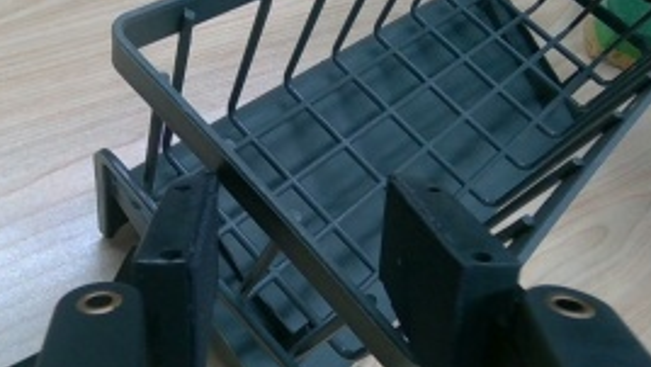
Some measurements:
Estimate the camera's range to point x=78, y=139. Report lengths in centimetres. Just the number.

20.0

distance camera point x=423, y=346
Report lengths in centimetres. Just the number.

8.7

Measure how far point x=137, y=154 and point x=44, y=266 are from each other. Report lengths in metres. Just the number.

0.058

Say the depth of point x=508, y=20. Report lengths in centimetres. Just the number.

29.3

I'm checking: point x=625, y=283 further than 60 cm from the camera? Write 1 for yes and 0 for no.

0

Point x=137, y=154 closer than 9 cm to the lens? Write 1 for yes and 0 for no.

0

